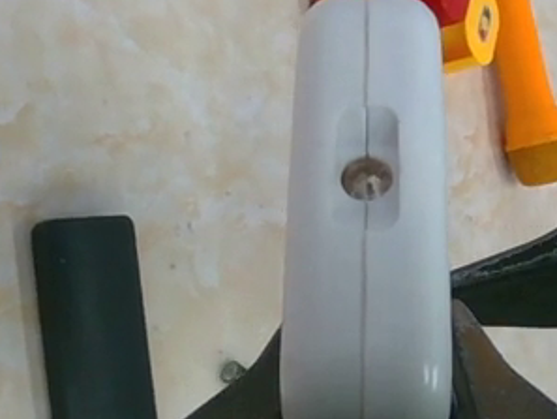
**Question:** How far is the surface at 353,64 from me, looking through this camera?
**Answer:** approx. 9.6 centimetres

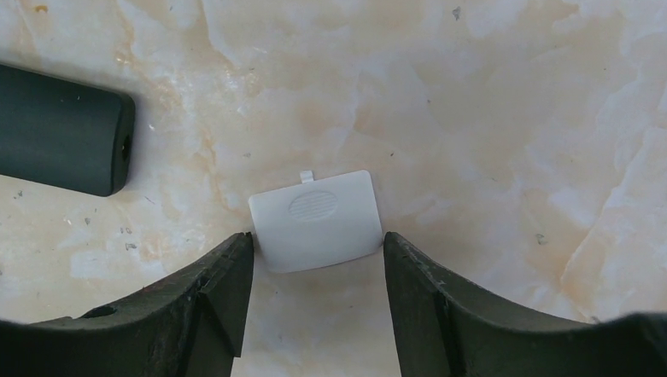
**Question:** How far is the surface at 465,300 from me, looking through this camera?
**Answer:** approx. 8.4 centimetres

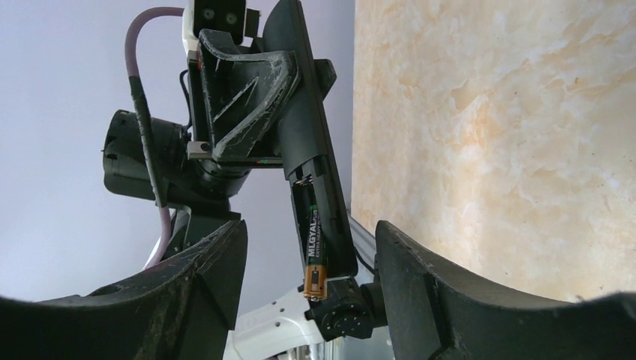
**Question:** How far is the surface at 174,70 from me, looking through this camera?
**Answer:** approx. 61.4 centimetres

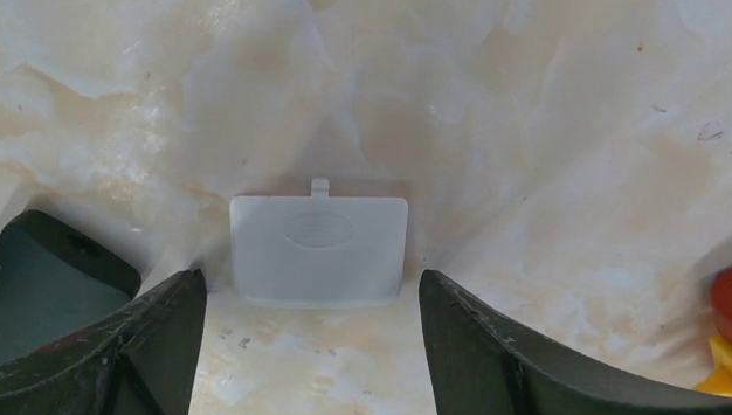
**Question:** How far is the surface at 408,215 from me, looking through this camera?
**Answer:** approx. 14.6 centimetres

